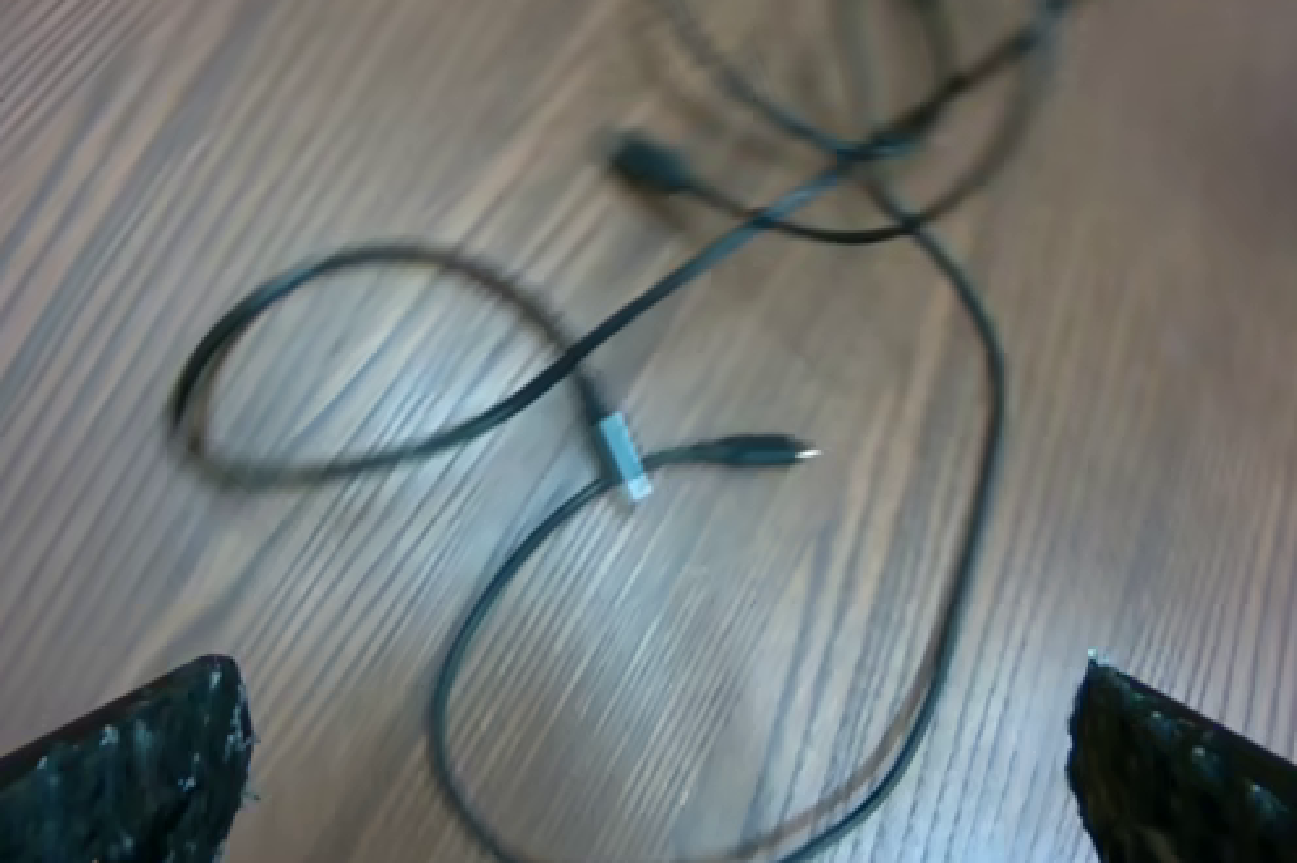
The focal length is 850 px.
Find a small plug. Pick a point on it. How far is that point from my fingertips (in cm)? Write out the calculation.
Where the fingertips would meet: at (663, 707), depth ≈ 9.5 cm
Small plug: at (649, 166), depth ≈ 30.7 cm
Ahead = object depth - fingertip depth = 30.7 - 9.5 = 21.2 cm
Right of the fingertips ≈ -0.7 cm
Down from the fingertips ≈ -12.0 cm
Total distance = √(ahead² + right² + down²) = √(21.2² + (-0.7)² + (-12.0)²) = 24.4 cm
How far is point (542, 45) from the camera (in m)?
0.311
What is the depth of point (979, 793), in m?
0.277
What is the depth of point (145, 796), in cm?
7.7
